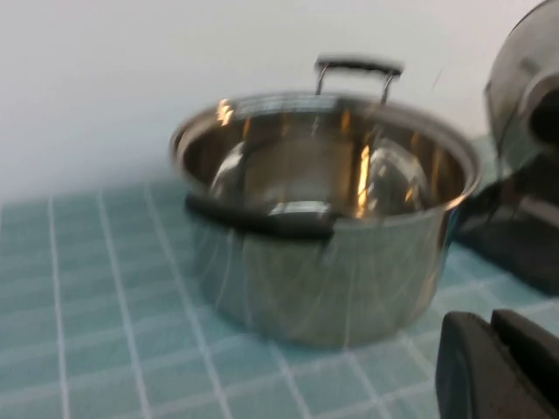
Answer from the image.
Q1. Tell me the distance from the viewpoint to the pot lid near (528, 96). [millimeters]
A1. That's 507 millimeters.

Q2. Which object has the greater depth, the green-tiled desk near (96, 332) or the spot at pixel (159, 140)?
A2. The spot at pixel (159, 140).

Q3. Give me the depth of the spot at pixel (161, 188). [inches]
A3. Its depth is about 24.3 inches.

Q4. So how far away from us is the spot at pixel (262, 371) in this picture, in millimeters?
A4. Maybe 391 millimeters.

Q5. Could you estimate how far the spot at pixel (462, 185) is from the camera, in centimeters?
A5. Looks like 41.1 centimeters.

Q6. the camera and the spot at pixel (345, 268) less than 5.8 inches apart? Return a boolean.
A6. false

